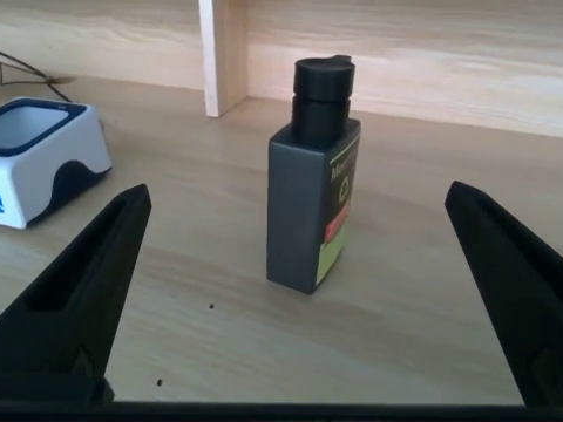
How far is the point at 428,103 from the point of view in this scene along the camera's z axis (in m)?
0.444

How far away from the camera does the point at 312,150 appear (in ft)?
0.633

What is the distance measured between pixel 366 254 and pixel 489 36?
282mm

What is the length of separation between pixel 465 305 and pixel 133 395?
19.3 centimetres

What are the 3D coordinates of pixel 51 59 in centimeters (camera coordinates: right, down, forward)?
(-39.4, -25.9, 63.9)

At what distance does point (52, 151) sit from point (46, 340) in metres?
0.277

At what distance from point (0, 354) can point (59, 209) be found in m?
0.287

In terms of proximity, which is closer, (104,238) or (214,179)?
(104,238)

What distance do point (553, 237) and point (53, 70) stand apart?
29.43 inches

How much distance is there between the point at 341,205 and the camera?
232 mm

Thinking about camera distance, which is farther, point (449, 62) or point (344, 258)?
point (449, 62)

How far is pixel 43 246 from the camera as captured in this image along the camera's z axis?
0.895 ft

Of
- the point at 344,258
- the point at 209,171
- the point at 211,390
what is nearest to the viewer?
the point at 211,390

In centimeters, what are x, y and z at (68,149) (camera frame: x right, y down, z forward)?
(-17.6, -5.1, 31.0)

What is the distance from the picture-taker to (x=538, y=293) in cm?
8.1

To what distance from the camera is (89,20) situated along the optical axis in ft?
1.858

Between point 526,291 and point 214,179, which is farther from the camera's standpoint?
point 214,179

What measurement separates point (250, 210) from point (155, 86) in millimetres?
358

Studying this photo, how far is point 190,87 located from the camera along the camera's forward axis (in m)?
0.556

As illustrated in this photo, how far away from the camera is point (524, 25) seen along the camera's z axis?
371 millimetres

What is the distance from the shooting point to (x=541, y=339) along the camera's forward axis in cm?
8.0

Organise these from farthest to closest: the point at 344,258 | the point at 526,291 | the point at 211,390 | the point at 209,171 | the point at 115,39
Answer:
the point at 115,39 > the point at 209,171 > the point at 344,258 > the point at 211,390 > the point at 526,291

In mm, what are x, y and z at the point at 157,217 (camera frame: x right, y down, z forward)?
(-99, 6, 303)
